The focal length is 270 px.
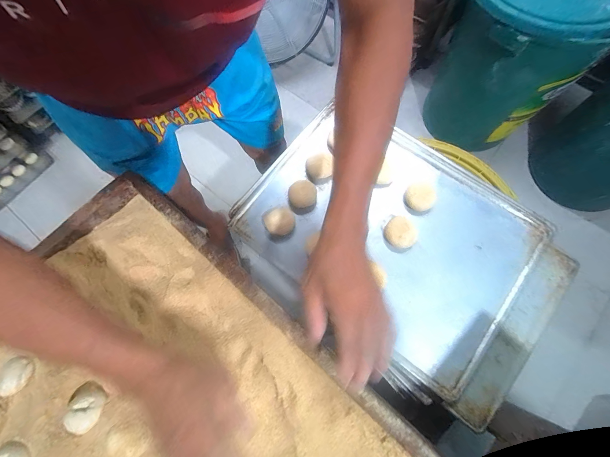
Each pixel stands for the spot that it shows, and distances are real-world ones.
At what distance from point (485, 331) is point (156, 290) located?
512mm

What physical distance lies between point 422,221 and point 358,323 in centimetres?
27.0

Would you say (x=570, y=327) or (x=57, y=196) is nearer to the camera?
(x=570, y=327)

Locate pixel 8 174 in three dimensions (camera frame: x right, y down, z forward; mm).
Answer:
(-1172, -216, 1088)

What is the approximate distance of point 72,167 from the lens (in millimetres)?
1235

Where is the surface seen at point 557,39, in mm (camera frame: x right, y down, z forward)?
(606, -454, 659)

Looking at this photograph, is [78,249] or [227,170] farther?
[227,170]

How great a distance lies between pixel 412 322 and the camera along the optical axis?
0.43 metres

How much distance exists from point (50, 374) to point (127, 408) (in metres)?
0.13

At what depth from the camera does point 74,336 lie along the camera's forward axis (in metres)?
0.25

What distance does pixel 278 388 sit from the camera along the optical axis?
36.0 cm

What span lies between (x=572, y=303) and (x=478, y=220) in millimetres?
935

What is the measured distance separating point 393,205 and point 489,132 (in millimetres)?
835

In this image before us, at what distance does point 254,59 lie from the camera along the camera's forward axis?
493mm

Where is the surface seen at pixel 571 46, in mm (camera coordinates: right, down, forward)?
(645, -441, 665)

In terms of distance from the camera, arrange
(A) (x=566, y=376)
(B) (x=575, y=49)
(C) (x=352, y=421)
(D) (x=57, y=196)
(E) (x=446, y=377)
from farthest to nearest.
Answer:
(D) (x=57, y=196) → (A) (x=566, y=376) → (B) (x=575, y=49) → (E) (x=446, y=377) → (C) (x=352, y=421)

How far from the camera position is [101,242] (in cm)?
44.7

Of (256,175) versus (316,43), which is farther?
(316,43)

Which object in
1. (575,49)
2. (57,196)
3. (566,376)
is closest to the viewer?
(575,49)

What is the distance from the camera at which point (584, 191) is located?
100.1 cm

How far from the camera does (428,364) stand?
1.352 feet

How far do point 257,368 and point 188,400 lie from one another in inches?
4.81

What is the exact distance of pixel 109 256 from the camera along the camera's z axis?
1.414ft
